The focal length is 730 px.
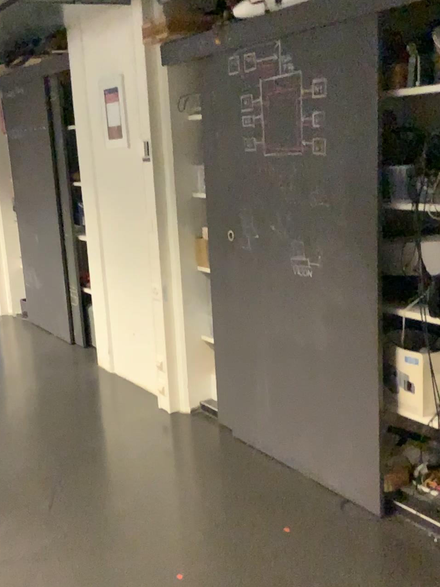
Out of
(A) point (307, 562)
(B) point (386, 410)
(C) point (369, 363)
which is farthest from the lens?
(B) point (386, 410)

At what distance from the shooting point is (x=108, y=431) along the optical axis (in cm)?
392

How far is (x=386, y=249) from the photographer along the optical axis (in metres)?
2.95

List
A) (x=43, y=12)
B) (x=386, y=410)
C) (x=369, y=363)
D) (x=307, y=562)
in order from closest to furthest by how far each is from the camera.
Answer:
1. (x=307, y=562)
2. (x=369, y=363)
3. (x=386, y=410)
4. (x=43, y=12)

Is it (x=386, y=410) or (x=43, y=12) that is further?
(x=43, y=12)

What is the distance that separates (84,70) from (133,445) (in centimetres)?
237

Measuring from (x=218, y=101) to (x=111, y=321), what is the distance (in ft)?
6.17

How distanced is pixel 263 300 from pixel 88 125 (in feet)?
6.50

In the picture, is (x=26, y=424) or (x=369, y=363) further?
(x=26, y=424)

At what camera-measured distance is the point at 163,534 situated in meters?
2.85

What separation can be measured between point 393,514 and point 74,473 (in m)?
1.47

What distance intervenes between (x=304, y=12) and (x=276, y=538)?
2003mm

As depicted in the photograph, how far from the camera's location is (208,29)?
3.53 meters

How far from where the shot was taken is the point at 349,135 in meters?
2.72

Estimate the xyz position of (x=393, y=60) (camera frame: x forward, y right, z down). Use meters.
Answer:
(2.73, 0.64, -0.86)

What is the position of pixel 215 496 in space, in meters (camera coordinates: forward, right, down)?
(3.14, -0.02, 0.88)

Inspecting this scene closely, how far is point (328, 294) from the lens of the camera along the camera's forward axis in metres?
2.96

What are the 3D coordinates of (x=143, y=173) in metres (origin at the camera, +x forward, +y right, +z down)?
(3.95, -0.42, -0.65)

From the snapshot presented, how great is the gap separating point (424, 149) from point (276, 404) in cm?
129

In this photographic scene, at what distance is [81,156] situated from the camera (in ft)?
15.8

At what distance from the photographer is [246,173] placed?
3314mm

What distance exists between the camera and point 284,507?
3032 mm
